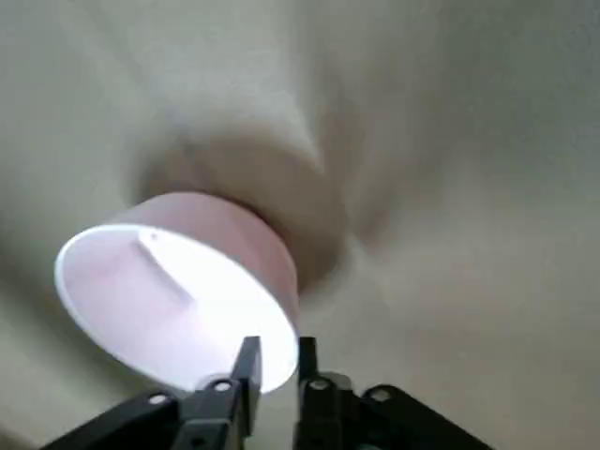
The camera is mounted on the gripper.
the small shallow pale pink bowl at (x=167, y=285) axial distance ahead of gripper - 0.066 meters
tool-frame planar gripper move to the small shallow pale pink bowl - 0.073 meters to the left / 0.011 meters up
